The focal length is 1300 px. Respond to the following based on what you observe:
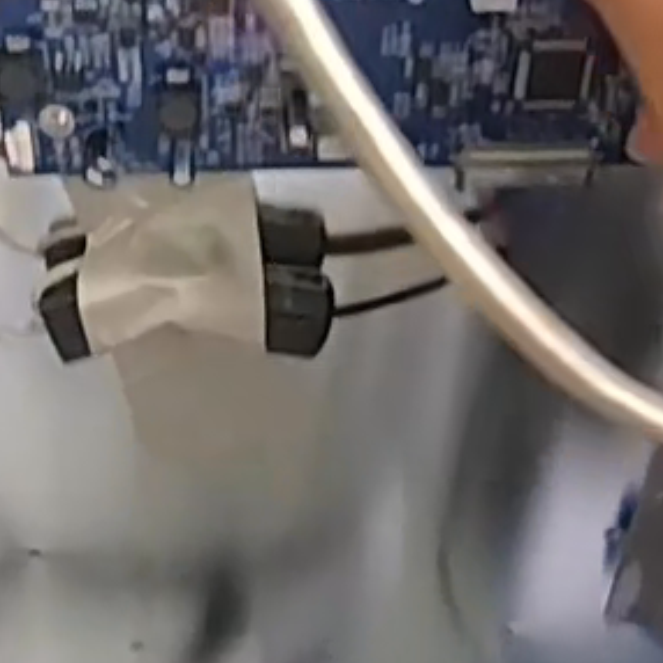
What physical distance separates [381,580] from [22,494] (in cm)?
29.7

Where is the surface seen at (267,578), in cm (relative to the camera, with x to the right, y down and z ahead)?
(-4.0, 15.5, 80.8)

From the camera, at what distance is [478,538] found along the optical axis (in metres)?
1.032

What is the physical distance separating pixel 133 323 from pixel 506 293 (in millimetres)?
176

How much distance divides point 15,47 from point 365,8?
0.273ft

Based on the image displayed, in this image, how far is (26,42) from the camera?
310mm

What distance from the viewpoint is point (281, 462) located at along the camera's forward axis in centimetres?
75.4

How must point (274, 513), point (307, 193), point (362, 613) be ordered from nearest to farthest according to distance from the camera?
1. point (307, 193)
2. point (274, 513)
3. point (362, 613)

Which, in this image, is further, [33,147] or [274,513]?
[274,513]

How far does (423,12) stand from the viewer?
314mm

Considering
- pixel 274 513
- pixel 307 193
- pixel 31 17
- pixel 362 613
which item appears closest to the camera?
pixel 31 17

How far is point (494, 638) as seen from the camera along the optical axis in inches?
39.78

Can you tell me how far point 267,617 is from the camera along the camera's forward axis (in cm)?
83.5

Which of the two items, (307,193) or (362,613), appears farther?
(362,613)

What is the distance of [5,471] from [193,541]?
11.9 centimetres

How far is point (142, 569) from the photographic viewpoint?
2.574 feet

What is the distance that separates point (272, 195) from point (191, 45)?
2.95 inches

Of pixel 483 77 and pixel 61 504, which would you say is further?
pixel 61 504

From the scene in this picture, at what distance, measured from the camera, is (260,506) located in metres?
0.762

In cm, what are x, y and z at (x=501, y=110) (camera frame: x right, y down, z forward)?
(4.3, -5.5, 33.1)

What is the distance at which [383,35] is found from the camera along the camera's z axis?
0.316 meters

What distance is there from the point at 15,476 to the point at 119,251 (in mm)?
442

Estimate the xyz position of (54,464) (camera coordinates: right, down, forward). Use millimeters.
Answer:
(-164, 79, 763)
